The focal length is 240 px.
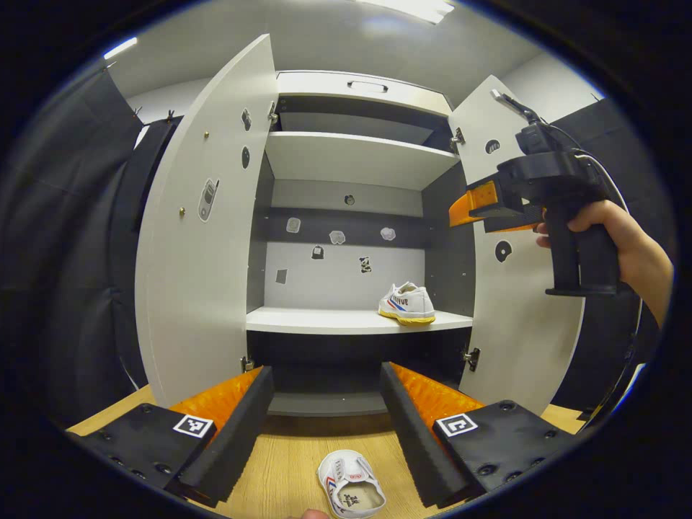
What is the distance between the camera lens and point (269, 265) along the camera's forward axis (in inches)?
26.32

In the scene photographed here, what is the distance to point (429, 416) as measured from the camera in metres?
0.078

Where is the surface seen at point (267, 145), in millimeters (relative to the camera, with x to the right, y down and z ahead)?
(-194, -331, 496)

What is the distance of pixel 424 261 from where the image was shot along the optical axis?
74.6 cm

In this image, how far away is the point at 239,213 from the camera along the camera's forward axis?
331 mm

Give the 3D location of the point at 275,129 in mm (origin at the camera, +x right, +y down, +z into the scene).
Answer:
(-188, -419, 531)

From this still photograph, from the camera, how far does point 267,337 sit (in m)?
0.612

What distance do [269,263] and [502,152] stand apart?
2.259 feet

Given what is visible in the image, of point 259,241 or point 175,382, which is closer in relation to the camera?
point 175,382

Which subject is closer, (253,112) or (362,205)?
(253,112)

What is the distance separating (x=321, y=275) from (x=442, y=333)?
15.93 inches

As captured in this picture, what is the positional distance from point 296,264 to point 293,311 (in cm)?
16.7

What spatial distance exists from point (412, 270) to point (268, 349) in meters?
0.536

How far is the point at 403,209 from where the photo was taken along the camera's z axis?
2.449 feet

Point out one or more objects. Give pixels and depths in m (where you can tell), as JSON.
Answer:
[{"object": "wooden floor", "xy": [291, 461]}, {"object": "white shoe", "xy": [406, 303], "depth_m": 0.410}]

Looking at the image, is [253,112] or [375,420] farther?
[375,420]

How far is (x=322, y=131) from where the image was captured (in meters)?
0.645

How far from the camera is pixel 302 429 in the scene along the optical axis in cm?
40.4
